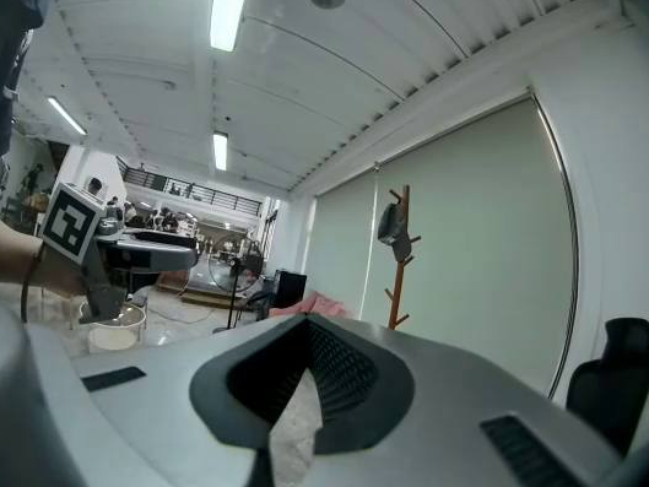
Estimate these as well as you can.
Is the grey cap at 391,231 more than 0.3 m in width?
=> no
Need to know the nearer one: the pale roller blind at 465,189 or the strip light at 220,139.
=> the pale roller blind
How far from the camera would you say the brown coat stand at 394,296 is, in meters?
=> roughly 0.827 m
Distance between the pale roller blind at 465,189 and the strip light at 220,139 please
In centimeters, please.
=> roughly 267.4 cm
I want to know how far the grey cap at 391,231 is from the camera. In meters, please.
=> roughly 0.835 m
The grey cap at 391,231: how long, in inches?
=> roughly 10.6 in
